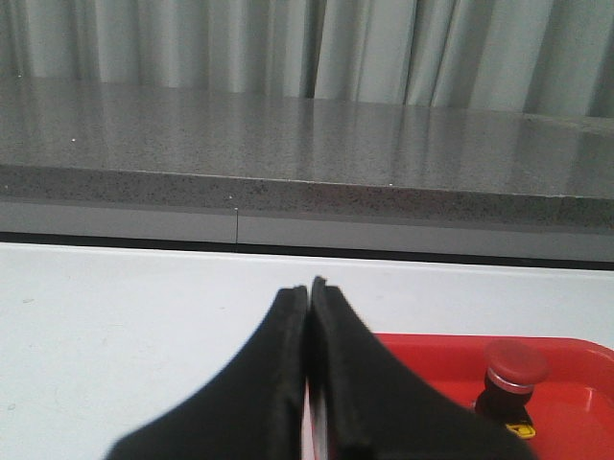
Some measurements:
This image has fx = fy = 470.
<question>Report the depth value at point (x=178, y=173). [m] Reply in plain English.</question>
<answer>Point (x=178, y=173) is at a depth of 0.535 m.</answer>
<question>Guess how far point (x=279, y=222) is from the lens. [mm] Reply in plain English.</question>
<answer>Measured from the camera, point (x=279, y=222) is 570 mm away.</answer>
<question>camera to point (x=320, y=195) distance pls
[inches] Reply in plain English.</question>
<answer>The z-distance from the camera to point (x=320, y=195) is 21.5 in.</answer>
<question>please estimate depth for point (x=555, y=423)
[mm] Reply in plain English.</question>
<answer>Point (x=555, y=423) is at a depth of 360 mm.</answer>
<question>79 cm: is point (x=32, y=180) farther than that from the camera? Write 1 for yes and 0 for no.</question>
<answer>0</answer>
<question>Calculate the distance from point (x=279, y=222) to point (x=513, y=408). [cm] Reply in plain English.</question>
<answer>Point (x=279, y=222) and point (x=513, y=408) sit about 33.4 cm from each other.</answer>
